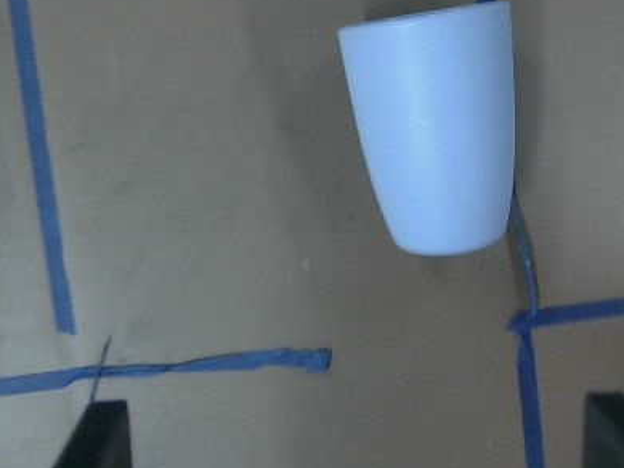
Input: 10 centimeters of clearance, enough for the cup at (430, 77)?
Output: Yes
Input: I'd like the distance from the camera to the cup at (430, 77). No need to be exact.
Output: Approximately 31 centimeters.
